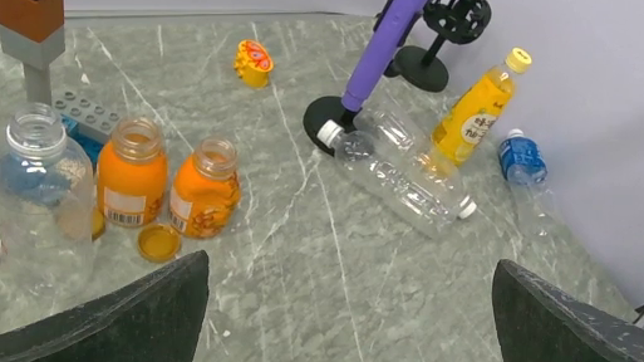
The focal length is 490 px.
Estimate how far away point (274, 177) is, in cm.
62.1
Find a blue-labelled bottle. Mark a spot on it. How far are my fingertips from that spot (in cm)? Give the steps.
Where the fingertips would meet: at (350, 266), depth ≈ 14.9 cm
Blue-labelled bottle: at (521, 159), depth ≈ 80.4 cm
Forward = object depth − fingertip depth = 80.4 − 14.9 = 65.5 cm
Right of the fingertips ≈ 25.4 cm
Down from the fingertips ≈ -9.8 cm
Straight-line distance = √(forward² + right² + down²) = √(65.5² + 25.4² + (-9.8)²) = 70.9 cm
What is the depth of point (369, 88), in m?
0.596
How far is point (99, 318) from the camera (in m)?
0.094
